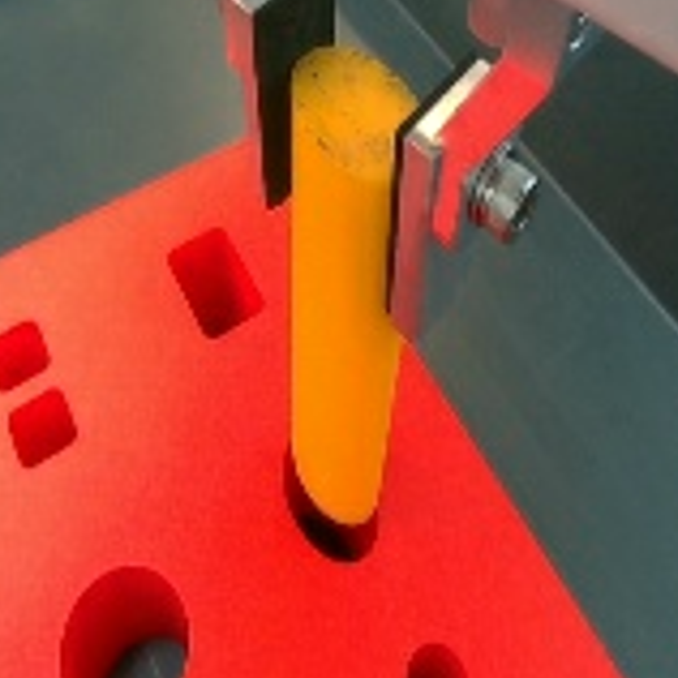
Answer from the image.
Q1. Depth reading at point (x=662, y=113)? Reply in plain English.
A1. About 0.301m.

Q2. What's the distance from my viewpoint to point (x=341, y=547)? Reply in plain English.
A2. It's 0.248m away.

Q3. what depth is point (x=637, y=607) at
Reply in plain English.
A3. About 0.255m.

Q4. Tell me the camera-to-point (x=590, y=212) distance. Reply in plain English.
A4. The camera is 0.343m from point (x=590, y=212).

